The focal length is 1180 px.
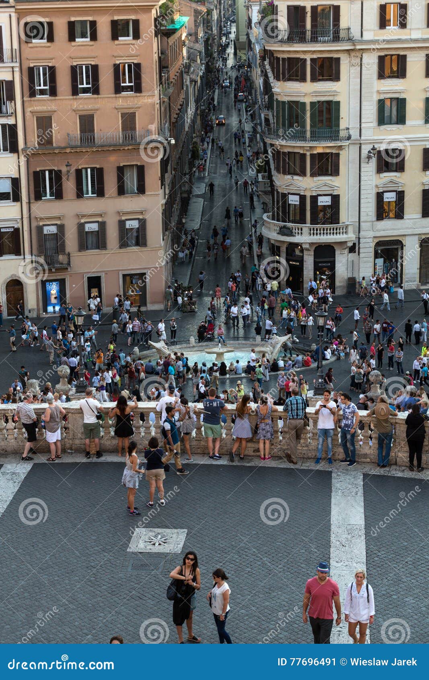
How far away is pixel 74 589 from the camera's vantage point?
70.5ft

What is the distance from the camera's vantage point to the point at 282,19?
224 ft

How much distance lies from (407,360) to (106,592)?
35809mm

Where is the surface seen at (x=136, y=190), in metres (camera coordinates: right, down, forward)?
(-4.45, -8.50, 67.06)

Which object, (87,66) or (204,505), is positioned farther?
(87,66)

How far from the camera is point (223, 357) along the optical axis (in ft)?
190

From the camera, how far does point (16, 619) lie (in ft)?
67.6

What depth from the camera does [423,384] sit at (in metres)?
50.7

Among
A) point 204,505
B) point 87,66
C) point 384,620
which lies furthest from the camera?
point 87,66

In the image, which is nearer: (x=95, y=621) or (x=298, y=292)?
(x=95, y=621)

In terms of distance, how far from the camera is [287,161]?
7050 cm

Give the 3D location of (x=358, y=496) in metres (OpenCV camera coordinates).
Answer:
(3.02, 3.28, 24.75)

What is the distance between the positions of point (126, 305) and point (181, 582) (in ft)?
152

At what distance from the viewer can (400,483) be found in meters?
25.4

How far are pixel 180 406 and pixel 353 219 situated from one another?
45356 mm

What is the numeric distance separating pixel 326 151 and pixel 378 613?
2035 inches

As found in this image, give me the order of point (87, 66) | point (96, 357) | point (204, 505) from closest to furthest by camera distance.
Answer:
point (204, 505)
point (96, 357)
point (87, 66)

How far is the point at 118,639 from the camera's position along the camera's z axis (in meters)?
17.8

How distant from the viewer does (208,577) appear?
21797 millimetres

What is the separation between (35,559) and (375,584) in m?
6.45

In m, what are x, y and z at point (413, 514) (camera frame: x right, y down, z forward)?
(4.05, 3.55, 24.06)

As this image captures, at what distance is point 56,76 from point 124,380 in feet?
66.4

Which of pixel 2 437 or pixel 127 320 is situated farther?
pixel 127 320
